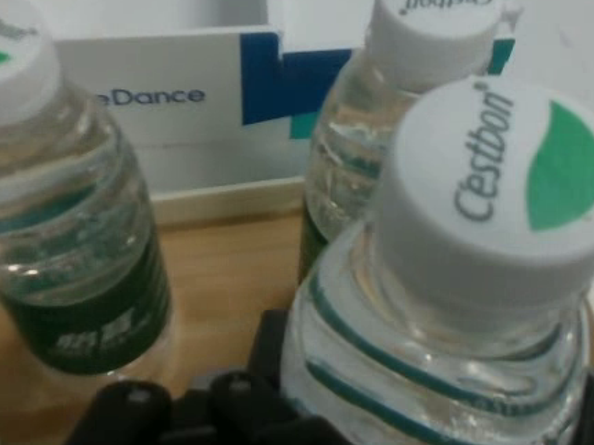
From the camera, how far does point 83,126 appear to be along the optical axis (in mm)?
229

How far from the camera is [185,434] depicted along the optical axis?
12.6cm

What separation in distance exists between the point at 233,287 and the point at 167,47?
11.1cm

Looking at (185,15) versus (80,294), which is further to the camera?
(185,15)

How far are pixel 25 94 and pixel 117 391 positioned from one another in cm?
10.4

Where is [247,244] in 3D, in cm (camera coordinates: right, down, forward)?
(-2.3, 1.0, 38.9)

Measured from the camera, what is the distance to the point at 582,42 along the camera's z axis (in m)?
0.465

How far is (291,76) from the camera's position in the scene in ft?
1.244

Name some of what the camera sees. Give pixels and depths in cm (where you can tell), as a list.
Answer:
- box [86, 21]: 45.9 cm
- gripped bottle [456, 295]

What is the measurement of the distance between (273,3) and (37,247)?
0.181 m

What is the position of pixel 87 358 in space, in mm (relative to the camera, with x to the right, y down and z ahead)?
(-76, 50, 303)

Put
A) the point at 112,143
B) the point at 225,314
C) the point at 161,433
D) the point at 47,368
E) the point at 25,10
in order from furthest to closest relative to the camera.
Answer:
1. the point at 225,314
2. the point at 47,368
3. the point at 112,143
4. the point at 25,10
5. the point at 161,433

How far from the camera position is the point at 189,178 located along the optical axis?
16.17 inches

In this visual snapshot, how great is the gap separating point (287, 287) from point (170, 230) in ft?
0.204

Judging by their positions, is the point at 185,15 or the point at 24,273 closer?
the point at 24,273

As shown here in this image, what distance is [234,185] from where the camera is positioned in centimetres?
38.3

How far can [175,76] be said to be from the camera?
375mm

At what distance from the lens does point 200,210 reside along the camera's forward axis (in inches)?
15.24
